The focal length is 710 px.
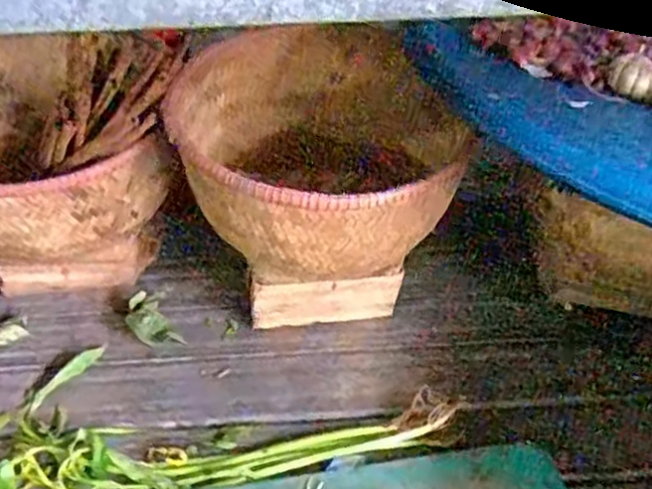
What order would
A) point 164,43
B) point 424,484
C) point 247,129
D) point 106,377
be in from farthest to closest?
point 247,129, point 106,377, point 164,43, point 424,484

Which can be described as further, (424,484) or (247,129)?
(247,129)

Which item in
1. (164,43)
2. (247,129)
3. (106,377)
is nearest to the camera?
(164,43)

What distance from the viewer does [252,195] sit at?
54.1cm

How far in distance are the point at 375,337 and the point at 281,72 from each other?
0.291 m

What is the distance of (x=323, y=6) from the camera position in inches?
9.49

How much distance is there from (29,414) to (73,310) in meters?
0.153

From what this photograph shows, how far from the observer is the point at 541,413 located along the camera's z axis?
1.981 feet

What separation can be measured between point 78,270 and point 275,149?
0.799ft

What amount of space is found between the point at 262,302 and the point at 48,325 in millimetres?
229

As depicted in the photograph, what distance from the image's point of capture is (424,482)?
0.549 m

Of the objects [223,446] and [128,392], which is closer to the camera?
[223,446]

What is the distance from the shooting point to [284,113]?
768 mm

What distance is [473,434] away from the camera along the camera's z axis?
23.07 inches

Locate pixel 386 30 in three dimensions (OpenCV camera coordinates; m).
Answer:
(0.061, -0.218, 0.727)

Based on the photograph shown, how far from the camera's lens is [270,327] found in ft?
2.346

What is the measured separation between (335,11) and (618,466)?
47.4 centimetres

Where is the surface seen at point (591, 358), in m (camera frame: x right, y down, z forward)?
(0.245, 0.105, 0.659)

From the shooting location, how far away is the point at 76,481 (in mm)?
560

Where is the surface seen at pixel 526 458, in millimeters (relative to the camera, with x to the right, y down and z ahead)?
(160, 172, 573)

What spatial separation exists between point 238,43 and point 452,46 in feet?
0.694

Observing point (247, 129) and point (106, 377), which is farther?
point (247, 129)

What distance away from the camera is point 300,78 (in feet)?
2.482
